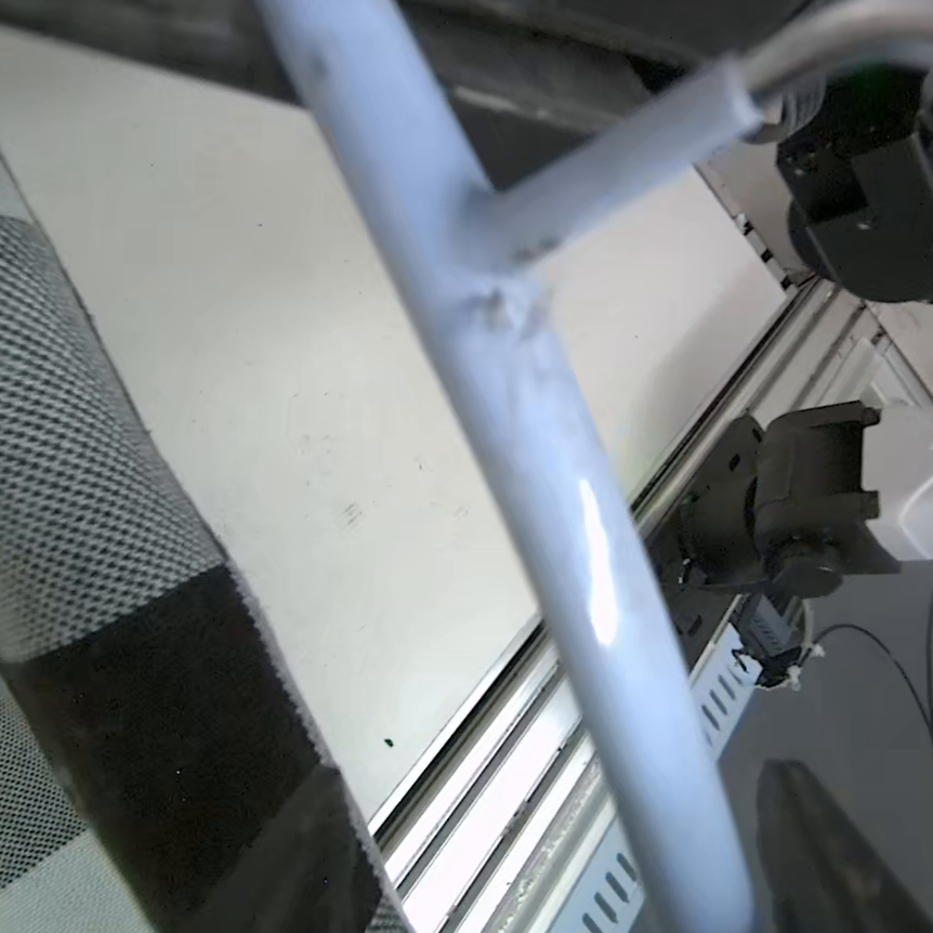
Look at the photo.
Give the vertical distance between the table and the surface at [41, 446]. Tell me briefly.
It's 0.236 meters up.
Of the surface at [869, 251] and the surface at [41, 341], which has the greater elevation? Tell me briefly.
The surface at [869, 251] is higher.
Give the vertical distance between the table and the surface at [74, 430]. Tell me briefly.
It's 0.236 meters up.
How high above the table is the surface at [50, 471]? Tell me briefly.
Its height is 0.236 meters.
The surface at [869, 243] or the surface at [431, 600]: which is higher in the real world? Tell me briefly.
The surface at [869, 243] is higher.
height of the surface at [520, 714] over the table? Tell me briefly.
Its height is 0.000 meters.
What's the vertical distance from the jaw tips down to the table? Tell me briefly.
I'd estimate 0.290 meters.
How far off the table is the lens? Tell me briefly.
It's 0.382 meters up.
